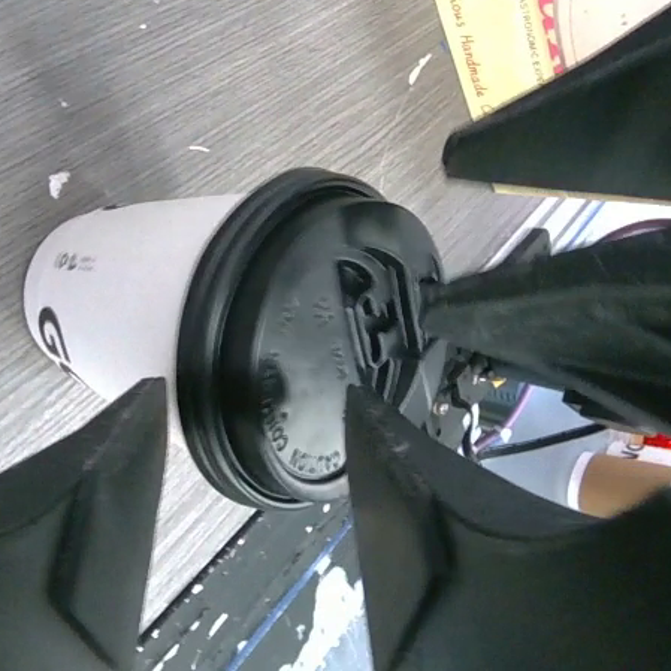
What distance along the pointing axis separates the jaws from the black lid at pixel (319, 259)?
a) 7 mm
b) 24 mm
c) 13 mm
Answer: b
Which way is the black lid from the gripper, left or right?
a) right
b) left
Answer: a
